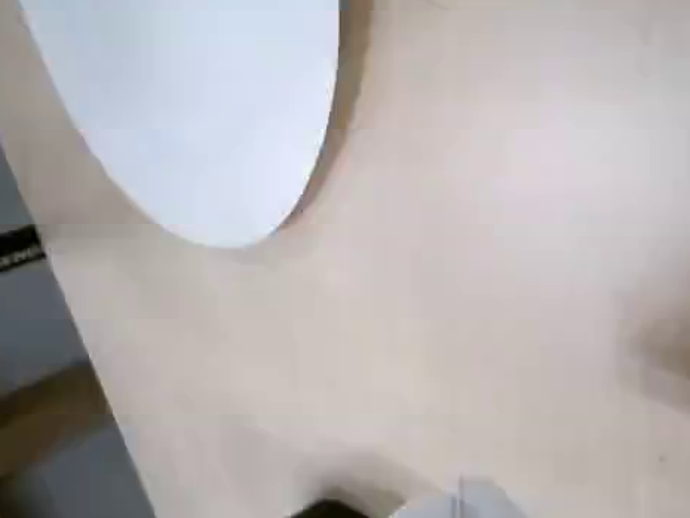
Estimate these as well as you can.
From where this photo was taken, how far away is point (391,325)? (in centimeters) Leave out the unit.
15
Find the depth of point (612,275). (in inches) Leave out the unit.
4
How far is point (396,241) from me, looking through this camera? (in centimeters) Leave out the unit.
14
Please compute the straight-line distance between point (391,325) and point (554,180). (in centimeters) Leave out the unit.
6
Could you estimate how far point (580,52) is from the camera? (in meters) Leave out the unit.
0.10
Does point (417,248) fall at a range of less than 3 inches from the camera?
nope
